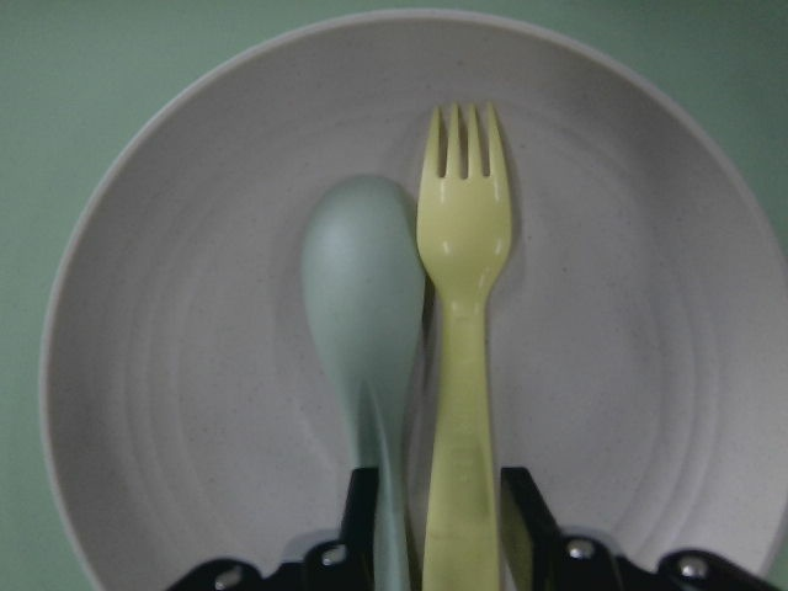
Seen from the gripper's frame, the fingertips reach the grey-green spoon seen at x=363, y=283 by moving 21 mm left, 62 mm up and 4 mm forward.
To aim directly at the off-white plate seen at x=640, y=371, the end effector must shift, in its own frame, up.
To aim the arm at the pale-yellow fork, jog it 7 mm right and 72 mm up.
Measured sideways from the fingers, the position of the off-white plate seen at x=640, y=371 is 61 mm right.
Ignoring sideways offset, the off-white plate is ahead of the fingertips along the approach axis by 14 mm.
